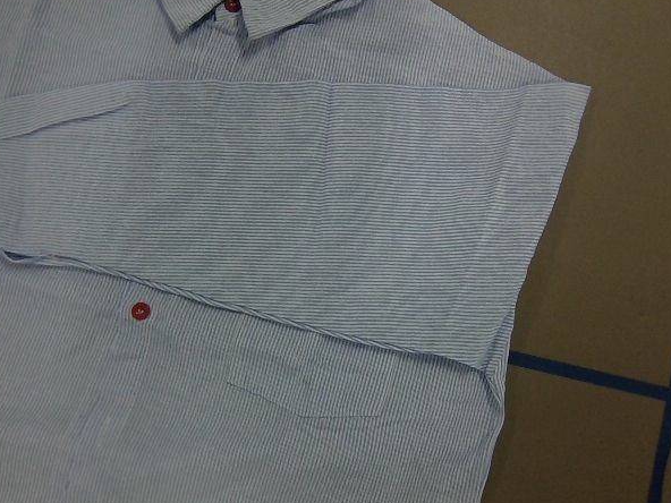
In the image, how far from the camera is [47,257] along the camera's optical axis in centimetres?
37.7

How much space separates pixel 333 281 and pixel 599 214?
201 millimetres

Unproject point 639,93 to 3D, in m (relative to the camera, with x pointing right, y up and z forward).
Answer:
(0.229, 0.119, 0.394)

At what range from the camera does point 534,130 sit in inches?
15.02

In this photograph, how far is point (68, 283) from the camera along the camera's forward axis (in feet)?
1.232

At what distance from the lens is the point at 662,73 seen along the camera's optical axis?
0.396m

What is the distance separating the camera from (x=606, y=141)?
1.283 feet

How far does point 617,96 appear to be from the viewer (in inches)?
15.52

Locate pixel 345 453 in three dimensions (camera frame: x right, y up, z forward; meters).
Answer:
(0.007, -0.139, 0.360)

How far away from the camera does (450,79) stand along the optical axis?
39.4 cm

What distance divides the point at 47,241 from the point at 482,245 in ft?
1.023

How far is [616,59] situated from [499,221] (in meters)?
0.159

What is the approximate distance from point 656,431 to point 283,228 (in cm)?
30.2

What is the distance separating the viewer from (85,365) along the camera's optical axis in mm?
371

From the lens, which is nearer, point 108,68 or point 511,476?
point 511,476

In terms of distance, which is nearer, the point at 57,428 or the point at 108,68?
the point at 57,428

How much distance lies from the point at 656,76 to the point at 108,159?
16.34 inches

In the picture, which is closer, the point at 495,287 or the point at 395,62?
the point at 495,287

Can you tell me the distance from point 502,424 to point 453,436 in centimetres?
3.5

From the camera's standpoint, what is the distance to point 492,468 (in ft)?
1.207

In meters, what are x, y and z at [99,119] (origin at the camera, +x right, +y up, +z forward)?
(-0.176, 0.098, 0.389)
